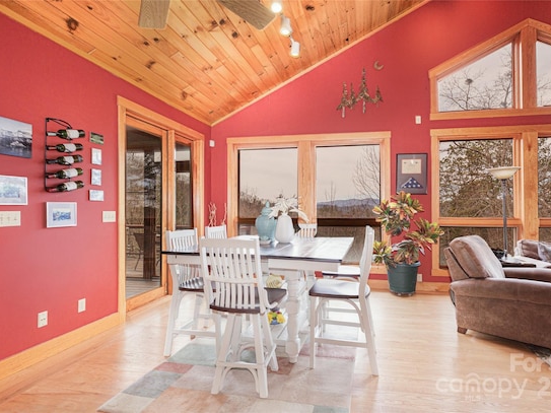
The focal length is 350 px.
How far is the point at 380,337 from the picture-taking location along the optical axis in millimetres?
3152

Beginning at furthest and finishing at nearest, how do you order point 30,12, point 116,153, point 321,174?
point 321,174, point 116,153, point 30,12

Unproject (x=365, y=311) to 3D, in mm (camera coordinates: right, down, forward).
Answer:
(641, 738, 2453)

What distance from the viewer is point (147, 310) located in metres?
4.09

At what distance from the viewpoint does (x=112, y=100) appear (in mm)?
3587

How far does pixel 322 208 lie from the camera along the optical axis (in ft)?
17.8

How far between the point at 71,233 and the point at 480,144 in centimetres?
507

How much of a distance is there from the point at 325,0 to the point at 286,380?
3840 mm

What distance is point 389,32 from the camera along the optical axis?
196 inches

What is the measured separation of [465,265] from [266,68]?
11.3ft

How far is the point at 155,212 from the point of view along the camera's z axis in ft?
14.8

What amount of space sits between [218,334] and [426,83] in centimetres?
434

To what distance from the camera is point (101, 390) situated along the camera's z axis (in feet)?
7.66

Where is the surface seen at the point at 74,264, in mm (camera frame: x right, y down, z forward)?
(-1755, 506, 3149)

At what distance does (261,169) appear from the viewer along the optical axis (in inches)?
225

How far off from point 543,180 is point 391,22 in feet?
9.95

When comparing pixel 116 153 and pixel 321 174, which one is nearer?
pixel 116 153

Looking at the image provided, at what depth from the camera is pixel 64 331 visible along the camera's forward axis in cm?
301

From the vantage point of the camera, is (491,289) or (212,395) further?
(491,289)

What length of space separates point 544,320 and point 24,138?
4.22 metres

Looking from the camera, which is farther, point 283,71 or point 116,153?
point 283,71

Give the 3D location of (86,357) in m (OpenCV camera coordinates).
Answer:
(-1.49, 1.19, 2.84)

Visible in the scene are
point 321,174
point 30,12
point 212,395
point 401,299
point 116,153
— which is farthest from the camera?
point 321,174
